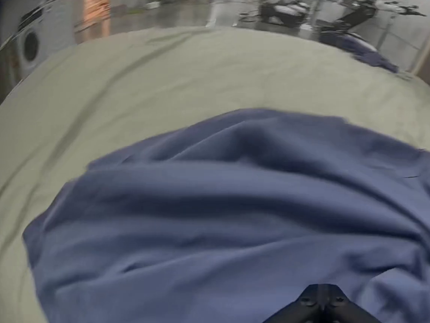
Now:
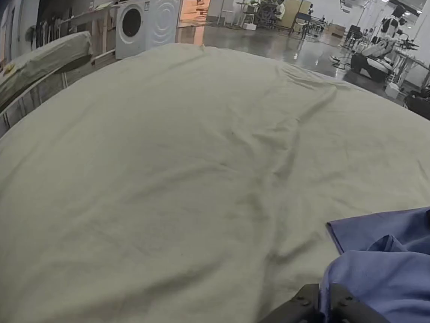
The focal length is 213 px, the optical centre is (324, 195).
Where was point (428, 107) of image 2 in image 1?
[342, 39]
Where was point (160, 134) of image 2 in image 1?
out of view
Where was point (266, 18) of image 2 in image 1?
out of view
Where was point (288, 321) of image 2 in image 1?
on the gripper
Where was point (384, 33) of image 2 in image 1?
out of view
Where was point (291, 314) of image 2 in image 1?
on the gripper
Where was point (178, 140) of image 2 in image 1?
out of view
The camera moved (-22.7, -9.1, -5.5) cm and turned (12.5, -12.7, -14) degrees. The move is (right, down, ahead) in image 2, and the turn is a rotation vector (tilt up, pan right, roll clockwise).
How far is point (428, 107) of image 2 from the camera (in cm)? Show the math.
Match in image 1: (342, 39)
Lens distortion: too large to triangulate
Depth by eye: about 222.7 cm
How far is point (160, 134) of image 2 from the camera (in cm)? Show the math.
Match in image 1: out of view, so can't triangulate
Depth by eye: about 26.3 cm
